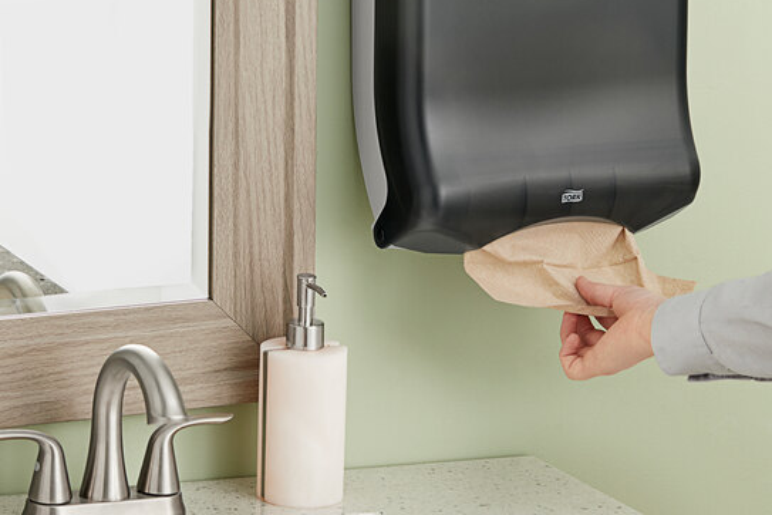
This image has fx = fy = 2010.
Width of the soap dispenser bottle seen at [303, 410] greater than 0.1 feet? yes
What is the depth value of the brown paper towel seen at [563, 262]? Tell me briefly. 5.9 feet, roughly.
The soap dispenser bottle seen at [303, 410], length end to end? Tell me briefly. I'd put the soap dispenser bottle seen at [303, 410] at 0.6 feet.
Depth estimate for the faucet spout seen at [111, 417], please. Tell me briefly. It's about 5.3 feet away.
